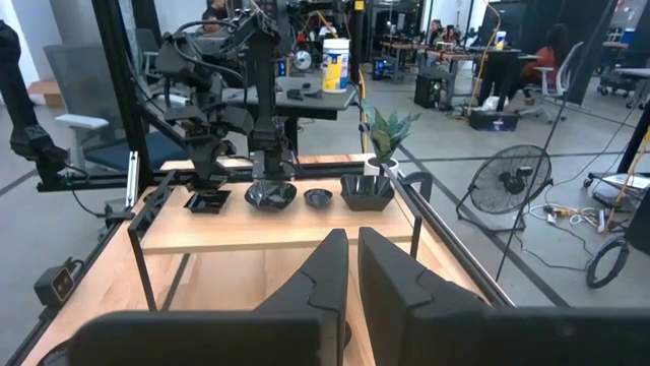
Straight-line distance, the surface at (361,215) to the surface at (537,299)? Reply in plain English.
My estimate is 1.61m.
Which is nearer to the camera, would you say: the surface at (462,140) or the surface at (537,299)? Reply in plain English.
The surface at (537,299) is the nearer one.
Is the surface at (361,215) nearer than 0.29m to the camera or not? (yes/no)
No.
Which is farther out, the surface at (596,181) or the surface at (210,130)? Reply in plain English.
I think the surface at (596,181).
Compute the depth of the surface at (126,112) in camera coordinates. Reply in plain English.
Around 0.82m.
